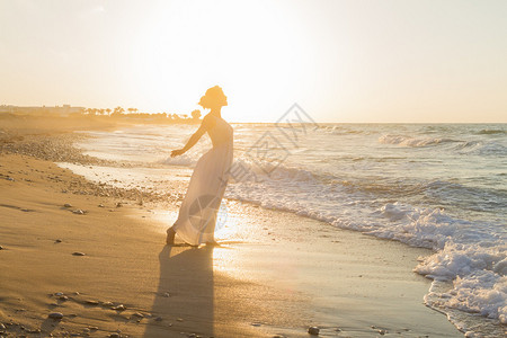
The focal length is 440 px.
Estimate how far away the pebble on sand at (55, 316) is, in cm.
300.8
